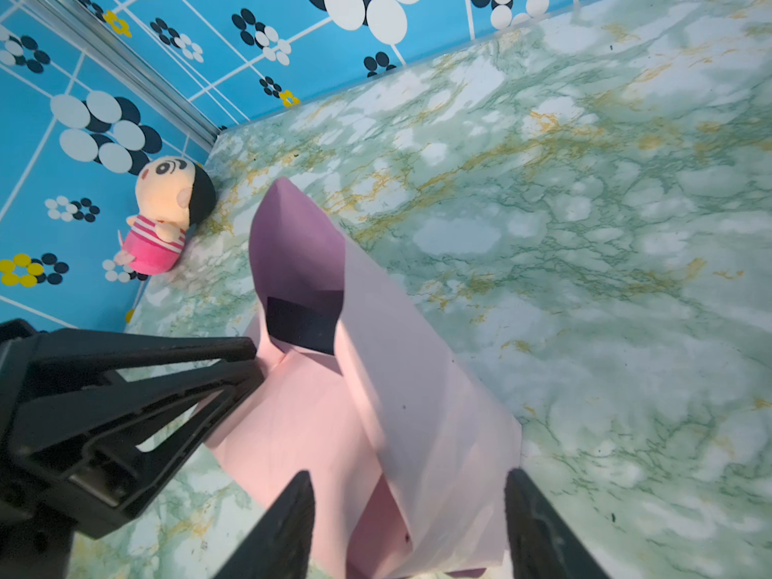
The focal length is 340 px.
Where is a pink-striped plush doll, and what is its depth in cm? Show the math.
Location: (174, 186)
Edge pixels: (147, 274), (188, 160)
Apparent size = √((188 − 147)² + (274 − 160)²) = 121 px
Physical size ≈ 17.5 cm
Distance from the camera = focal length × physical size / apparent size = 340 × 17.5 / 121 = 49.2 cm
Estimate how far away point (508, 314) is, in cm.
26.3
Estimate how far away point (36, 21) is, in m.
0.522
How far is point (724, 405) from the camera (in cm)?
18.7
